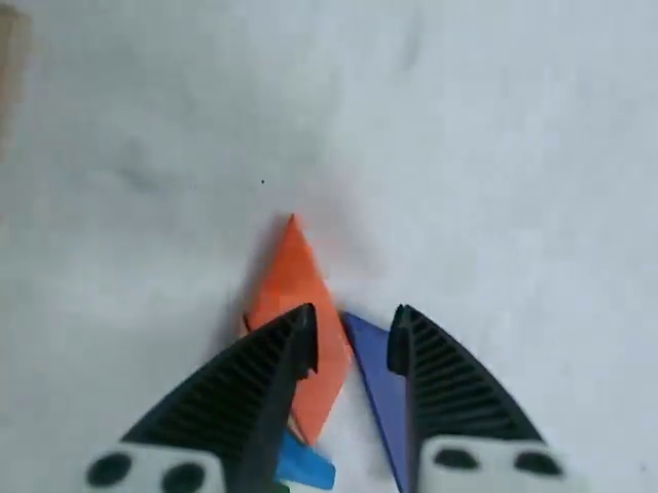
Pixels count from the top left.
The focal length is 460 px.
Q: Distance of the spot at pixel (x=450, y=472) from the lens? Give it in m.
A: 0.073
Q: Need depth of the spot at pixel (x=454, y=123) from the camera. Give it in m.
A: 0.136
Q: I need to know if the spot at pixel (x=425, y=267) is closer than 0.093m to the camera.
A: no
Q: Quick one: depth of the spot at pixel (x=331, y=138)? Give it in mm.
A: 135
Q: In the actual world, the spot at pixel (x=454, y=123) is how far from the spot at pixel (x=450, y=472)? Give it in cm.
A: 9.7
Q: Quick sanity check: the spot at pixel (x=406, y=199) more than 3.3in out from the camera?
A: yes
